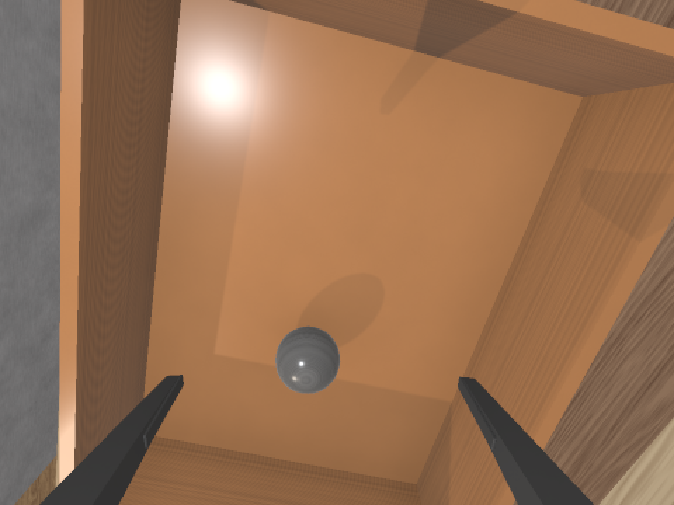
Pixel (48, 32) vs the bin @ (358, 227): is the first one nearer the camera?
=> no
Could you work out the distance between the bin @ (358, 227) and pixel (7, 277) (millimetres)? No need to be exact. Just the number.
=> 719
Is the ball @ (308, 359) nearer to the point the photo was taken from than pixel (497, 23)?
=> no
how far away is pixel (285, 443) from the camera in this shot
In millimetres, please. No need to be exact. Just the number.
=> 262
